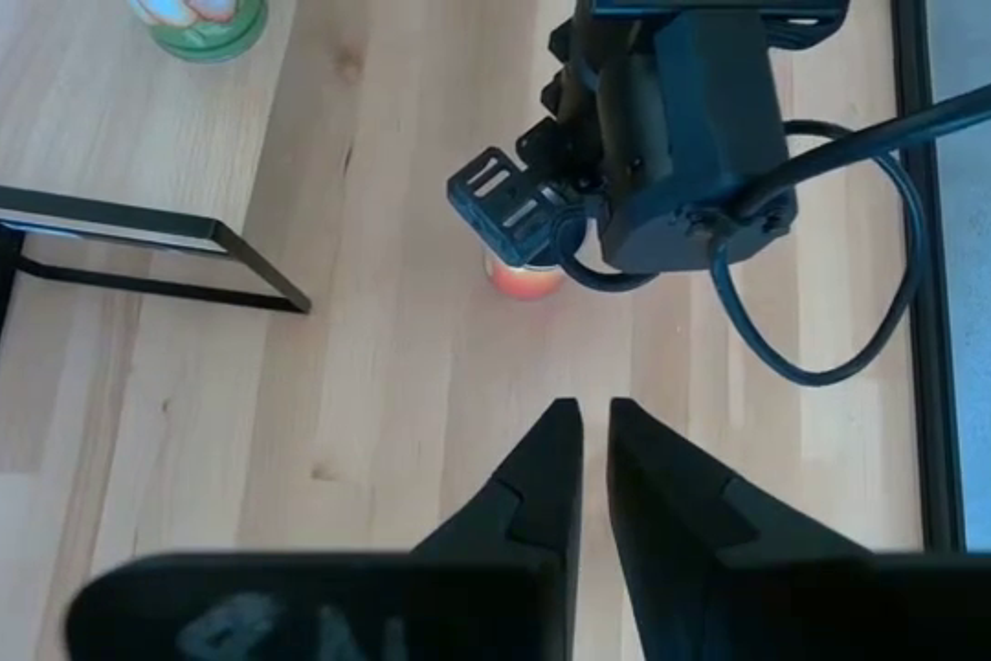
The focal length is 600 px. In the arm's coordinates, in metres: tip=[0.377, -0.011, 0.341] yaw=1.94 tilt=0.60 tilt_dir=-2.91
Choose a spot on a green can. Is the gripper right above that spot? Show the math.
Green can: at (206, 30)
Spot straight below the gripper: (494, 461)
Offset right in the image ≈ -0.163 m
Offset up in the image ≈ 0.220 m
Image right, in the arm's axes = (cos(yaw), sin(yaw)) = (cos(1.94), sin(1.94)) = (-0.361, 0.933)
Image up, in the arm's axes = (-sin(yaw), cos(yaw)) = (-0.933, -0.361)
Move = offset right × image right + offset up × image up = -0.163 × (-0.361, 0.933) + 0.220 × (-0.933, -0.361) = (-0.146, -0.231) m
Target = tip + move = (0.377, -0.011) + (-0.146, -0.231) = (0.231, -0.242) m
Distance to move = √((-0.146)² + (-0.231)²) = 0.273 m
Lined up (within 0.02 m)? 0.273 ≥ 0.02, so no
